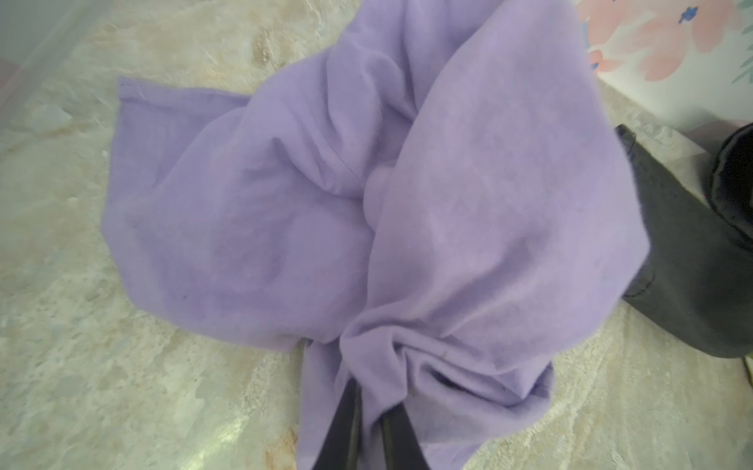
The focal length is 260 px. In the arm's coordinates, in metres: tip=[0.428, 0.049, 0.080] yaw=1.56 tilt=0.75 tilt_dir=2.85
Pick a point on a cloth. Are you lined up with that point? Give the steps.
Cloth: pixel (278, 224)
Spot straight below the gripper: (368, 393)
Error right in the image ≈ -0.038 m
Error up in the image ≈ 0.068 m
Image right, in the arm's axes = (cos(yaw), sin(yaw)) = (cos(1.56), sin(1.56)) = (0.011, 1.000)
Image up, in the arm's axes = (-sin(yaw), cos(yaw)) = (-1.000, 0.011)
Move = error right · image right + error up · image up = -0.038 · (0.011, 1.000) + 0.068 · (-1.000, 0.011) = (-0.068, -0.037) m
Goal = tip + move = (0.428, 0.049) + (-0.068, -0.037) = (0.360, 0.012) m
Distance to move = √((-0.068)² + (-0.037)²) = 0.077 m
Lined up (within 0.02 m)? 0.077 ≥ 0.02, so no
